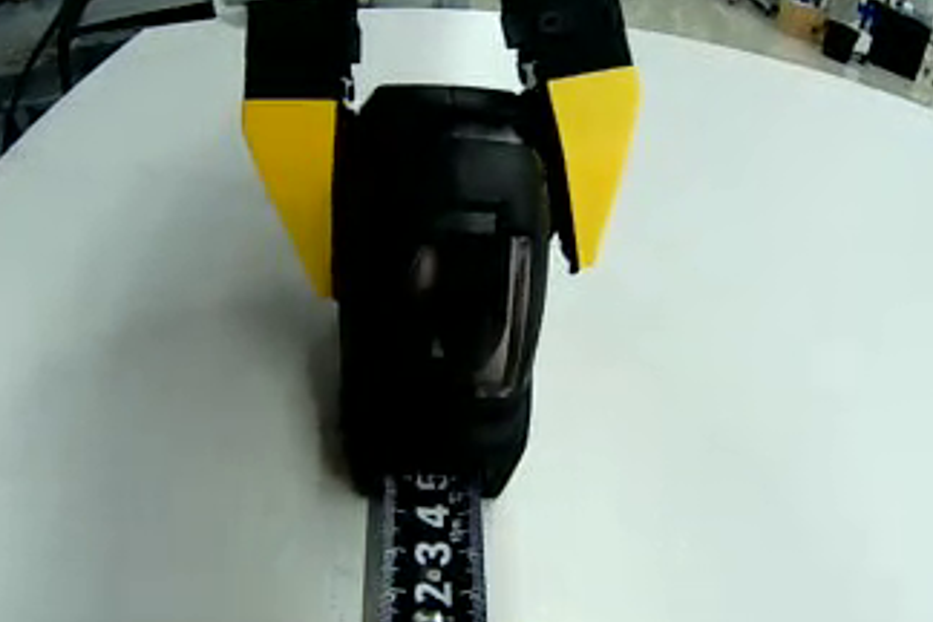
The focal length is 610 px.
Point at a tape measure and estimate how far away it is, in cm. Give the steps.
Pixel: (427, 571)
Edge pixels: (375, 584), (482, 584)
Size in pixels = 482 − 375 = 107 px
Physical size ≈ 2.3 cm
Distance = focal length × physical size / size in pixels = 610 × 2.3 / 107 = 13.1 cm
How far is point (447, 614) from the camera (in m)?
0.119
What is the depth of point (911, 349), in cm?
20.4
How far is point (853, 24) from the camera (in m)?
3.137
